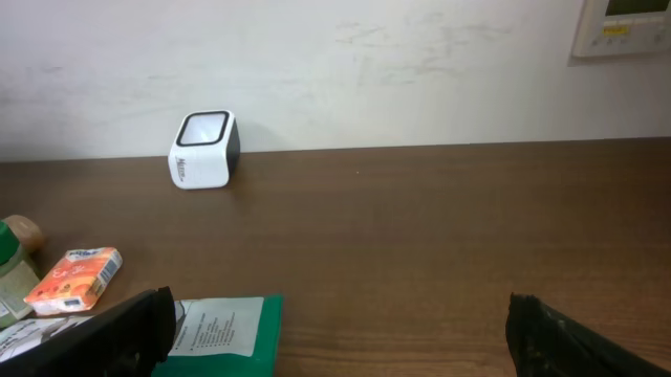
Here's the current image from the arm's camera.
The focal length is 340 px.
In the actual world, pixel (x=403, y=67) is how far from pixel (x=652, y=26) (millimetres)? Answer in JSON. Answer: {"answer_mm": 353}
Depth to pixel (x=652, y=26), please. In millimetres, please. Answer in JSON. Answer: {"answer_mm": 486}
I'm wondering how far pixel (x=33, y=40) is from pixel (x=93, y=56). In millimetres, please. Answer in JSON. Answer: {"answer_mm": 102}
